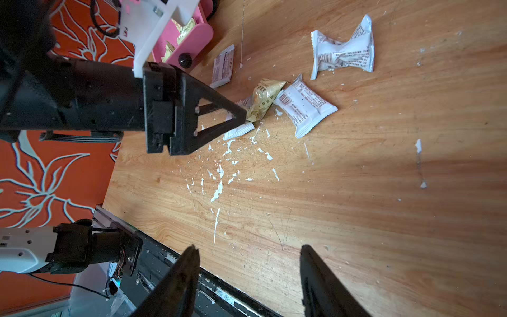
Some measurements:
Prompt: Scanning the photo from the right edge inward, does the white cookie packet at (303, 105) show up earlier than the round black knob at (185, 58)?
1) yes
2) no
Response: 1

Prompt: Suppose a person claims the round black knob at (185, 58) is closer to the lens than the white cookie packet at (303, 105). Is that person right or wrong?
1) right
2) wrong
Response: 2

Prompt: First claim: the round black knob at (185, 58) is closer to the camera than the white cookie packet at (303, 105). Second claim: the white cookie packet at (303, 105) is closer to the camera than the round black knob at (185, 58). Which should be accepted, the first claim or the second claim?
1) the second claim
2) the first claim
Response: 1

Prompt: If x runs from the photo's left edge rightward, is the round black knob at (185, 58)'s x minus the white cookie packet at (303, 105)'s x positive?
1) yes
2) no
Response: 2

